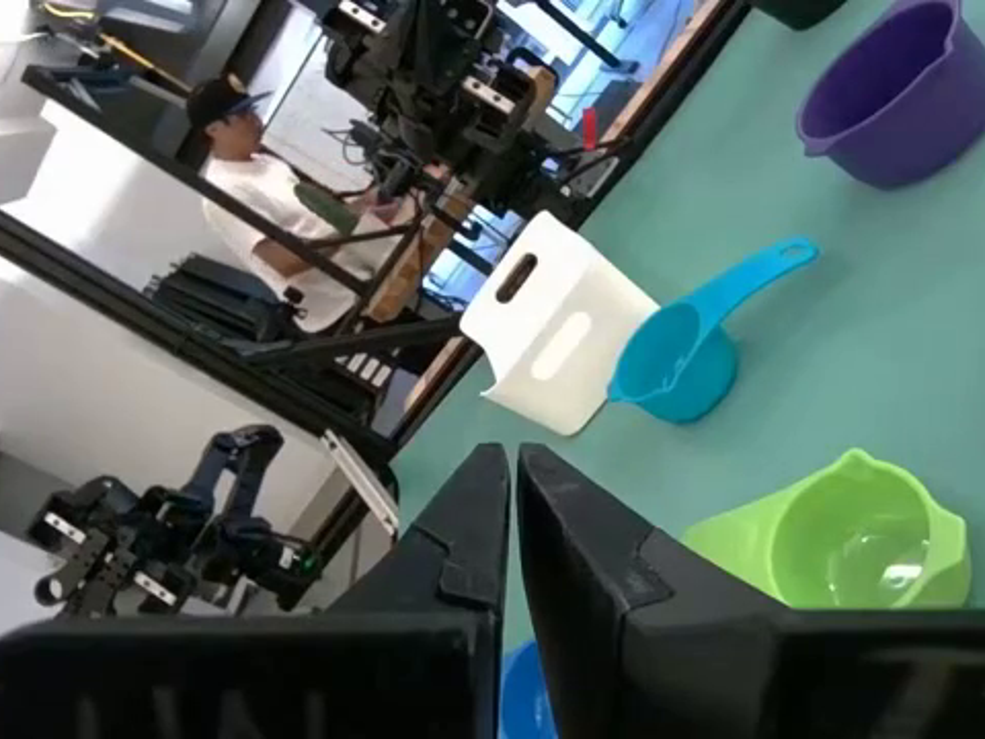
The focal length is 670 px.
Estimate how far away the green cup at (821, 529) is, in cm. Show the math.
Physical size ≈ 11.0 cm
Edges: (688, 529), (963, 529)
Size in pixels = 963 - 688 = 275 px
Depth = focal length · physical size / size in pixels = 670 · 11.0 / 275 = 26.8 cm
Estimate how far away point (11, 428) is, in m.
3.878
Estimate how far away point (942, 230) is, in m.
0.316
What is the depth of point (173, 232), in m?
3.618
